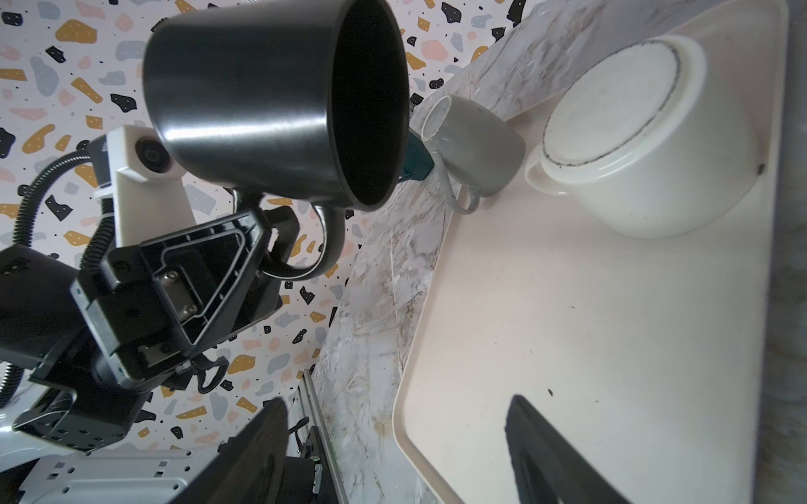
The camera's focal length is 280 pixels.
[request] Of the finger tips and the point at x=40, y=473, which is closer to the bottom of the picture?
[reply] the point at x=40, y=473
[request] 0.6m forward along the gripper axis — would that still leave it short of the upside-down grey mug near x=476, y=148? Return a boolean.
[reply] false
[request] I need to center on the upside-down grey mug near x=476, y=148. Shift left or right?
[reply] right
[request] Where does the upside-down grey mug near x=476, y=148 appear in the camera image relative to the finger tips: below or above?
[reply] above
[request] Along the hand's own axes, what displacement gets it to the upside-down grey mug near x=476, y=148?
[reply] right: 0.081m / up: 0.044m / forward: 0.254m
